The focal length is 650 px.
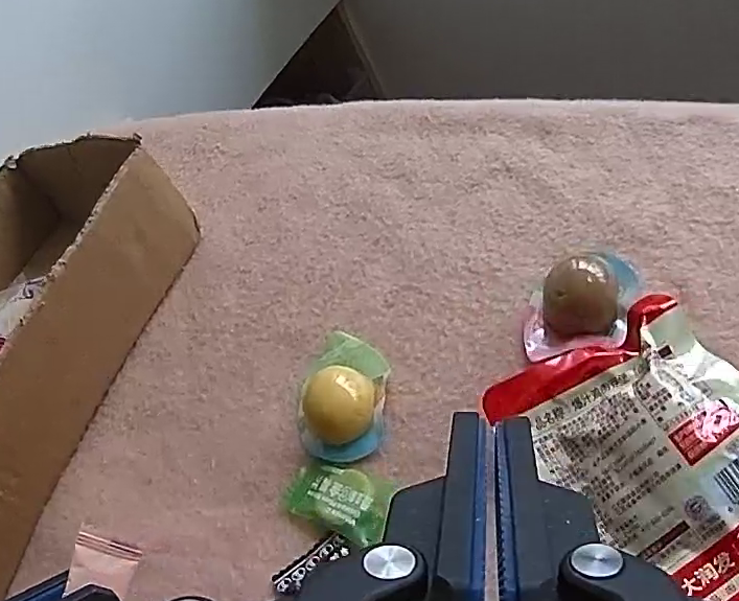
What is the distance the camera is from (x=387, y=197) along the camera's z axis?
0.289 metres

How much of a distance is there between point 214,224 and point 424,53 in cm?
58.3

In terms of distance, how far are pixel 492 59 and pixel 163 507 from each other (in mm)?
705

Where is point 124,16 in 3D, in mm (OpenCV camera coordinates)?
(-233, -252, 519)

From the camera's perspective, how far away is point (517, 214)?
0.828 ft

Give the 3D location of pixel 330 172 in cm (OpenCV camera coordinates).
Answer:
(-2.0, -6.3, 31.5)

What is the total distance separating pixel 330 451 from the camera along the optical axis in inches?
8.67

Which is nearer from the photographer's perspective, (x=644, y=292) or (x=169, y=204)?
(x=644, y=292)

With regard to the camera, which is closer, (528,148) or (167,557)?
(167,557)

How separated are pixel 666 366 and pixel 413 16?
2.345ft

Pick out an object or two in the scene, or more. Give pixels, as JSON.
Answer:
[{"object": "red-and-clear pouch", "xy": [687, 457]}]

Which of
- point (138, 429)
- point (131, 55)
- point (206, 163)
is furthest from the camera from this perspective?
point (131, 55)

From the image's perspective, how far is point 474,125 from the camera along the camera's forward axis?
0.294m

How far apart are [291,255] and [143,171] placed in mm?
82

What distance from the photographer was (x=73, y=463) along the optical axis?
270 millimetres

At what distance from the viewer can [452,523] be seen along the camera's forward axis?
0.090 metres

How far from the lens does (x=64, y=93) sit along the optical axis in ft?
1.590

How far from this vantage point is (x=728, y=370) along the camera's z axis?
0.164 meters
